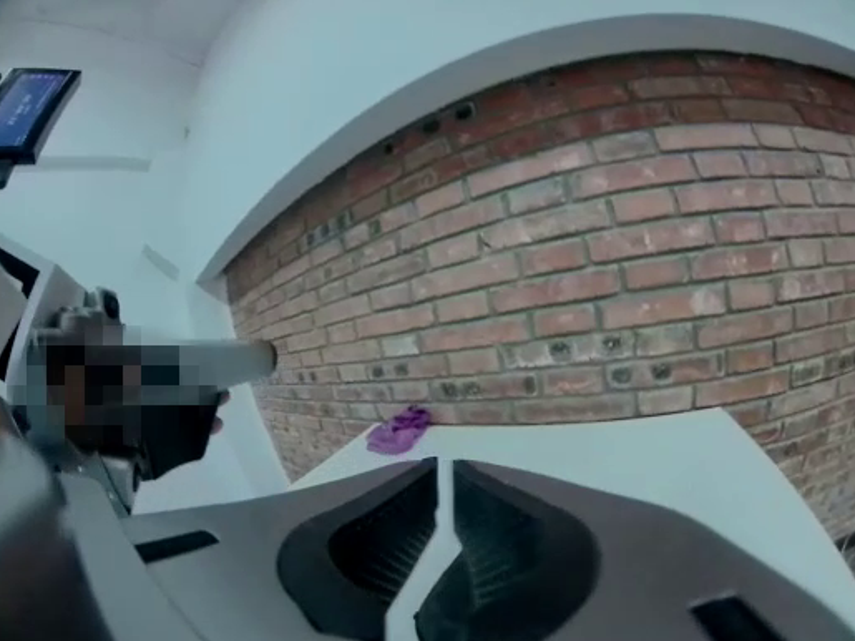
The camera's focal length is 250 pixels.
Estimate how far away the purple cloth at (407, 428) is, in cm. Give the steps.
True span ≈ 15.9 cm
Endpoints: (371, 451), (431, 415)
Span in the image = √((431 − 371)² + (451 − 415)²) = 70 px
Depth = focal length × true span ÷ span in the image = 250 × 15.9 ÷ 70 = 56.8 cm
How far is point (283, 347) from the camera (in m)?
0.827
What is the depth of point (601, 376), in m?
0.412
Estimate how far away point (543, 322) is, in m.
0.440
